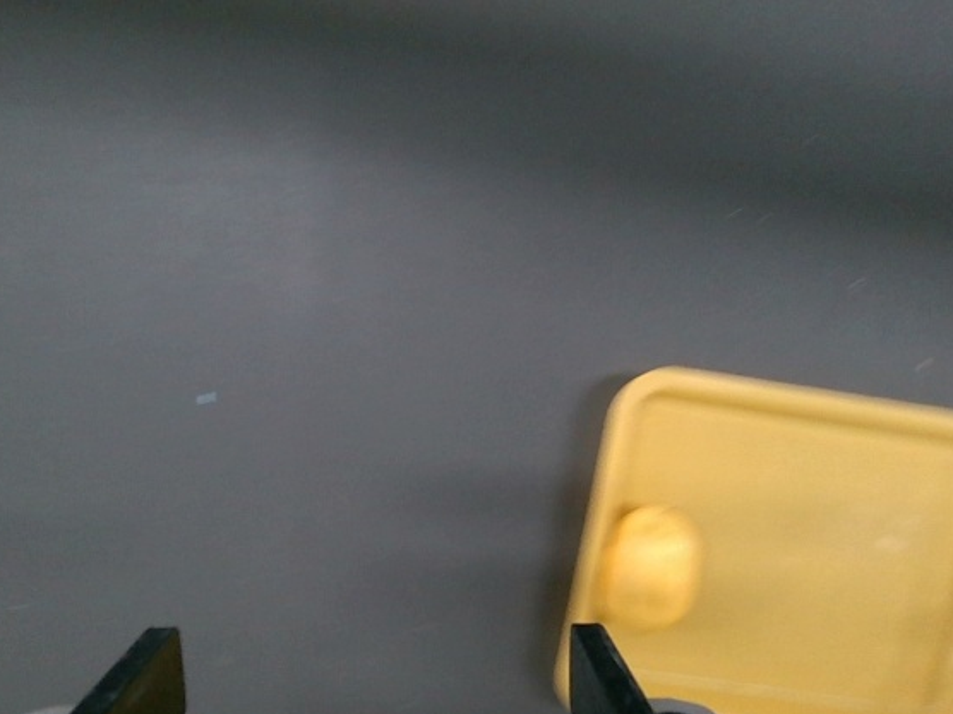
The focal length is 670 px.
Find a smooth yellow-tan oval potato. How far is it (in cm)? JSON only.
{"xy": [648, 577], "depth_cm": 45.4}
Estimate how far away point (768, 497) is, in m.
0.497
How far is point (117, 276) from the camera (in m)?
0.473
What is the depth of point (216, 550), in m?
0.500
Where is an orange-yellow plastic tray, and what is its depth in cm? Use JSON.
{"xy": [820, 497], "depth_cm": 49.8}
